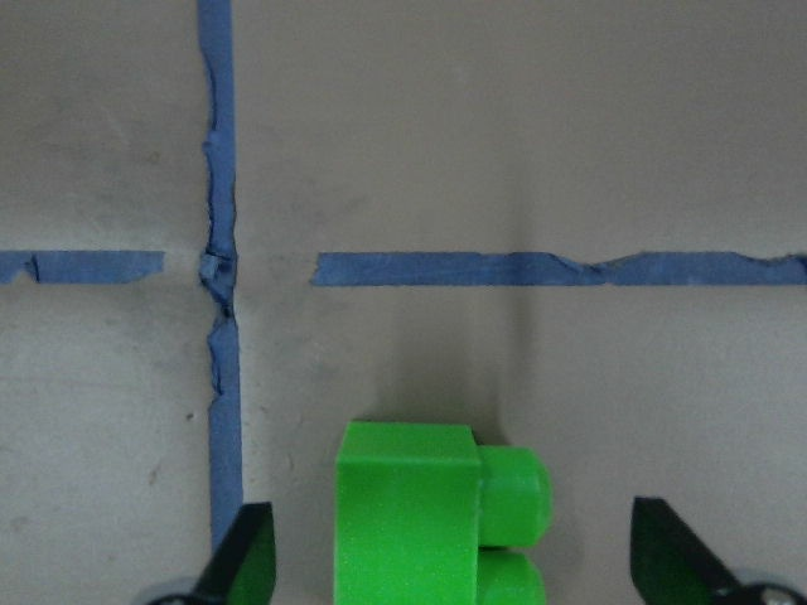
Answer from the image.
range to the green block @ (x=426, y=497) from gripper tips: 14 mm
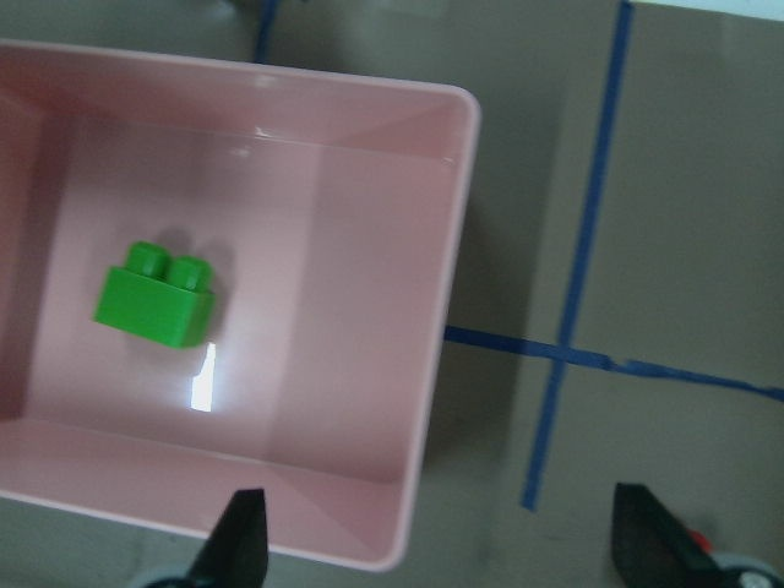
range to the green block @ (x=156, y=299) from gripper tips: 262 mm
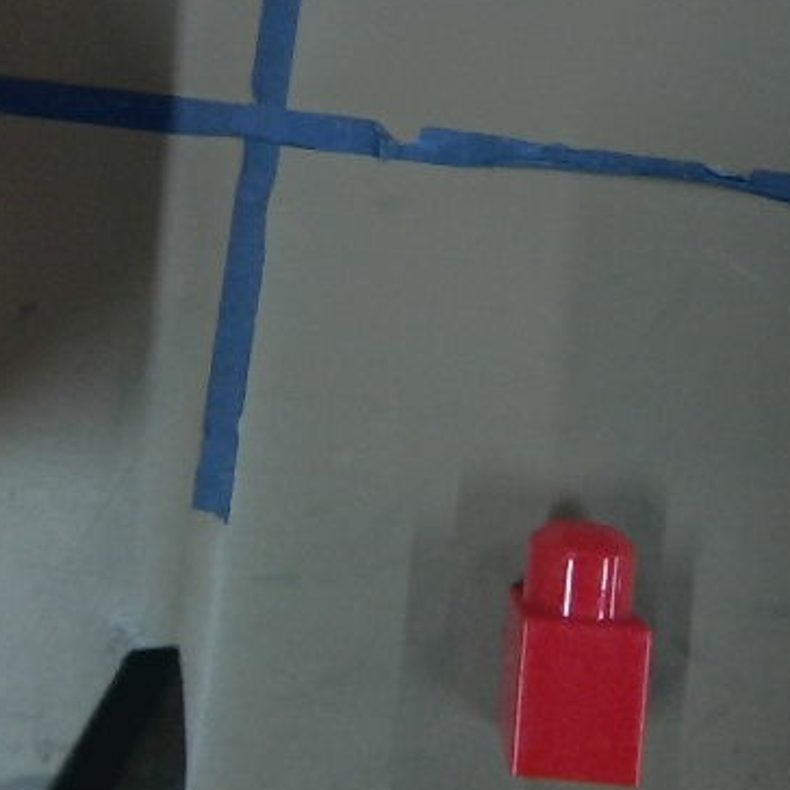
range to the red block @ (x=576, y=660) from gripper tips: 87 mm
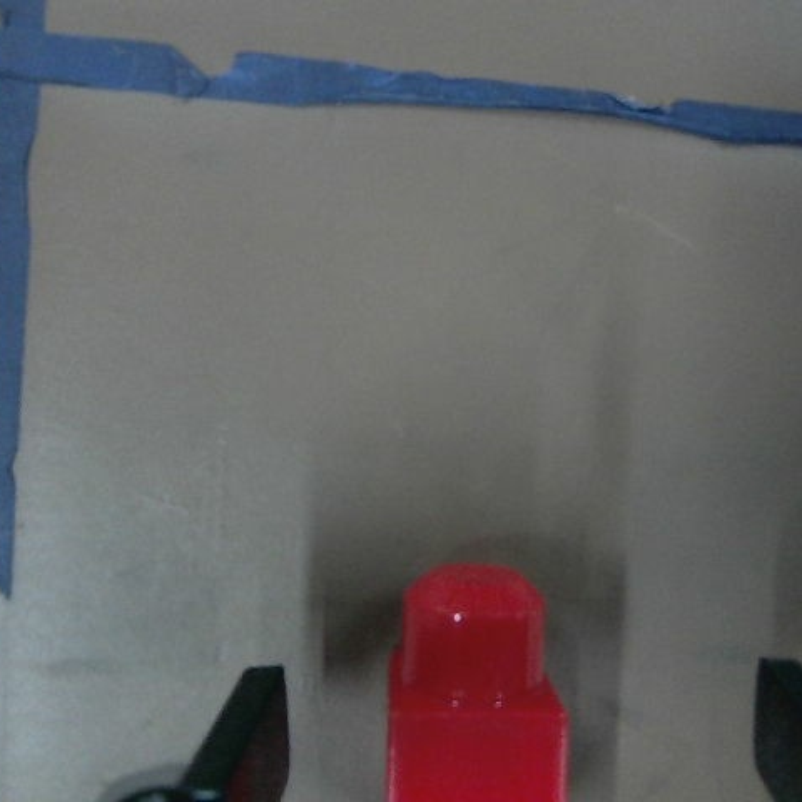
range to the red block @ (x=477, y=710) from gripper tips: 27 mm
